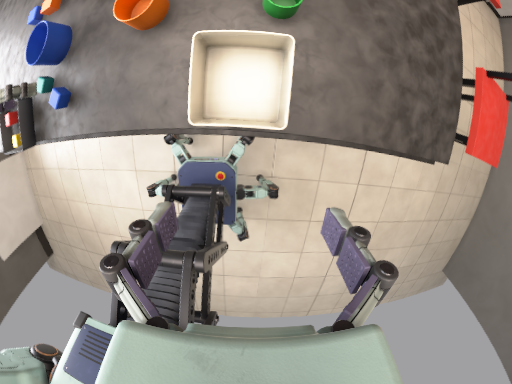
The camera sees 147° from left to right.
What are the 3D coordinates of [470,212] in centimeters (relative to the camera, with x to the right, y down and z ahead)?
(287.7, 27.5, 154.9)

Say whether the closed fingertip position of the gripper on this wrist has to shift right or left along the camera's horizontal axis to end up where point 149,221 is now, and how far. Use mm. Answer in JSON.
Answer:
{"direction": "left", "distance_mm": 60}

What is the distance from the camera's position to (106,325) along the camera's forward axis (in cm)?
25.3

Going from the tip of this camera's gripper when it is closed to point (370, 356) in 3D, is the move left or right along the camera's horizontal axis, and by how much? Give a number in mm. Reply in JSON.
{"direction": "right", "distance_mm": 33}

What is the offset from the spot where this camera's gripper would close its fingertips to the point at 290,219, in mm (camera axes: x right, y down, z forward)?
(261, 187, 1328)

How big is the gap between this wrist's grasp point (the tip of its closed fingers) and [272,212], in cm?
131.1

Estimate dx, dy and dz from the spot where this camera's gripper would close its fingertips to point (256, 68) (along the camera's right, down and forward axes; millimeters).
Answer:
(5, -213, 134)

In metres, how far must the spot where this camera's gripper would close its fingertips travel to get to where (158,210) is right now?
0.063

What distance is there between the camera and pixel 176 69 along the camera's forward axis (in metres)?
0.270

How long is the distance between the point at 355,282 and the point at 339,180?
136.8 cm

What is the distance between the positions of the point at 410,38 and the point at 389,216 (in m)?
1.622

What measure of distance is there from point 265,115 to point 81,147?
1695 mm

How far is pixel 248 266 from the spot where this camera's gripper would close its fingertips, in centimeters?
166.3

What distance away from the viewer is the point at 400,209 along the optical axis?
1.463m

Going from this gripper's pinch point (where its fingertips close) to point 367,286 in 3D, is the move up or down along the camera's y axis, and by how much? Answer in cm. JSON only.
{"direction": "down", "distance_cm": 2.3}

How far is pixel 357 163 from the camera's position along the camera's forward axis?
128.2 centimetres

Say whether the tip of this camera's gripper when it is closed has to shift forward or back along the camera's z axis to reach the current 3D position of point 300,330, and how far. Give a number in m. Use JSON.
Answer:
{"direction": "back", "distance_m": 0.092}

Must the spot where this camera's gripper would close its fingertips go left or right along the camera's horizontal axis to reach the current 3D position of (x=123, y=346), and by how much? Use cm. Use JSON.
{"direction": "left", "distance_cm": 3.0}

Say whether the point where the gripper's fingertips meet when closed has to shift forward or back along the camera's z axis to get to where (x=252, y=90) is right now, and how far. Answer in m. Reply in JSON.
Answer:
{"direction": "forward", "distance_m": 0.150}

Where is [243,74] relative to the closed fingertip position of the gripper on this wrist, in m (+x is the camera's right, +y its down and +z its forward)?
(-0.016, -0.204, 0.138)
